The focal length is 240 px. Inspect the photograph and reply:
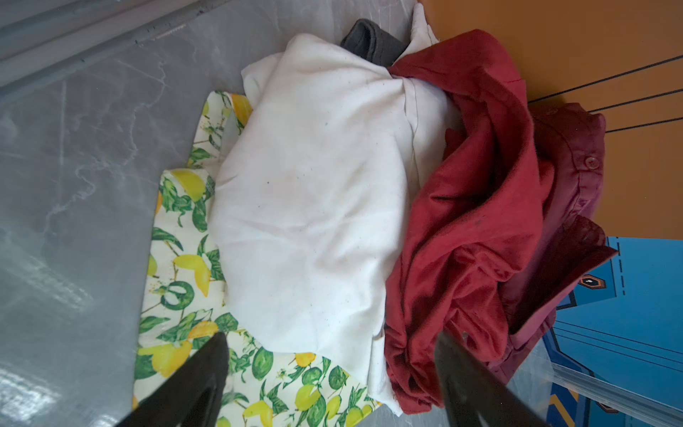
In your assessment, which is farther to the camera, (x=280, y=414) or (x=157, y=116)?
(x=280, y=414)

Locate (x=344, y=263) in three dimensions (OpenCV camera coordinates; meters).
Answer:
(0.008, 0.041, 0.194)

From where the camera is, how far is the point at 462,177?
18.1cm

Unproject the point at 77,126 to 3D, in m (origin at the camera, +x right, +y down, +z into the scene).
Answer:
(-0.149, -0.045, 0.139)

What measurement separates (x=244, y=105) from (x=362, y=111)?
3.81 inches

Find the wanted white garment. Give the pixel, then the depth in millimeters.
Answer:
(314, 203), 180 millimeters

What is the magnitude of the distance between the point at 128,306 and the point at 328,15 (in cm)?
28.7

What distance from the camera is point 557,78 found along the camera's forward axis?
332 mm

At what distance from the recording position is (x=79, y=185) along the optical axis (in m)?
0.139

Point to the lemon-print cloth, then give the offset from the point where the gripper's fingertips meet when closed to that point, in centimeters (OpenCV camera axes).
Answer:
(177,277), offset (-10.7, -0.8, 6.9)

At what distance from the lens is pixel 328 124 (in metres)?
0.195

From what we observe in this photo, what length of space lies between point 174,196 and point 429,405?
0.289 meters

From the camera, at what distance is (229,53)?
0.616 feet

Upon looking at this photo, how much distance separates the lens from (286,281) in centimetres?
17.4

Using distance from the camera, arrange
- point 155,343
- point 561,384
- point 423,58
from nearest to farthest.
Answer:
point 155,343
point 423,58
point 561,384

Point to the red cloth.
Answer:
(473,221)

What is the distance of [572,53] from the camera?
0.309m

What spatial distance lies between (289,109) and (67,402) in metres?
0.208

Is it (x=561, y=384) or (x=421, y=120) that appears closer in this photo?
(x=421, y=120)

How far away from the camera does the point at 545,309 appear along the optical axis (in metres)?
0.227
